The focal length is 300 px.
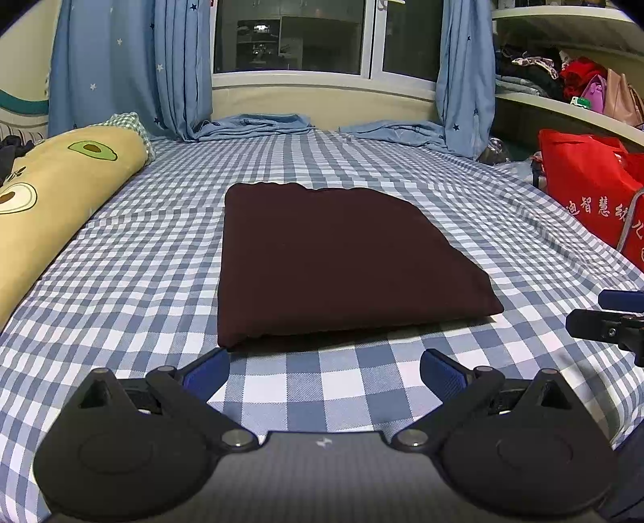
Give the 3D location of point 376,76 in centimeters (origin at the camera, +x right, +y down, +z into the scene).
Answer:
(26.2, -105.5, 127.6)

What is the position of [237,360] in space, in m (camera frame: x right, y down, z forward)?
(-0.074, 0.069, 0.239)

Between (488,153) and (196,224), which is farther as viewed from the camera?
(488,153)

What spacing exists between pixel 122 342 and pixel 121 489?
25.8 cm

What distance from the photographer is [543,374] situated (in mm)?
79

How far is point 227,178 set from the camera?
2.124 ft

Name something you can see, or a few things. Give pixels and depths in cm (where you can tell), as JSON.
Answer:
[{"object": "dark maroon garment", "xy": [338, 258], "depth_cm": 32.3}, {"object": "blue-and-white checked bed sheet", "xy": [161, 250], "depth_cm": 38.3}, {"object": "yellow avocado-print bolster", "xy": [52, 209]}, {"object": "red bag", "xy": [592, 193]}]

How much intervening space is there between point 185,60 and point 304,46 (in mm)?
626

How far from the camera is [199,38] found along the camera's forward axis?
2.787 ft

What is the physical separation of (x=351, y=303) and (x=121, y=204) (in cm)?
57.1

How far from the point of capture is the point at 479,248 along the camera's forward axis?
44.7 cm

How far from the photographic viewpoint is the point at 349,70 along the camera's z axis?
1.286 meters

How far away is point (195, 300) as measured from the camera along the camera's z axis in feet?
0.981

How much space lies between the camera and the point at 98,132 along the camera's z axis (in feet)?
1.843

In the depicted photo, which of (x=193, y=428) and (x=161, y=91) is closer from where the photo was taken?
(x=193, y=428)

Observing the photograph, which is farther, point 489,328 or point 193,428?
point 489,328

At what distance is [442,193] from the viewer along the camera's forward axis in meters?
0.651

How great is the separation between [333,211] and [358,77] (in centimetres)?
122.8
